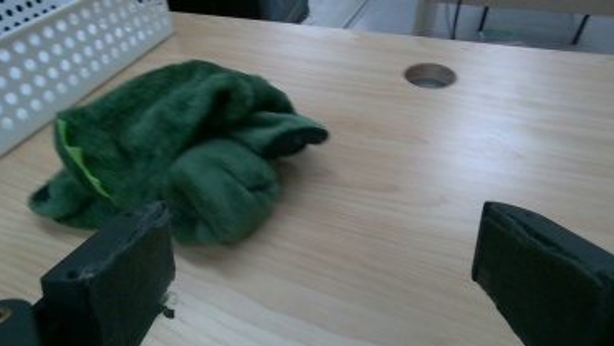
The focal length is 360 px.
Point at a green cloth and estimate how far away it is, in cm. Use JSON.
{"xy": [179, 138], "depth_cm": 21.0}
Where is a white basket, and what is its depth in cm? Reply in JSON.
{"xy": [35, 50], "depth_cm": 31.1}
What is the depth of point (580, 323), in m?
0.062
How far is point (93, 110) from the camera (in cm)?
21.2
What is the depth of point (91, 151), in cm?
21.2
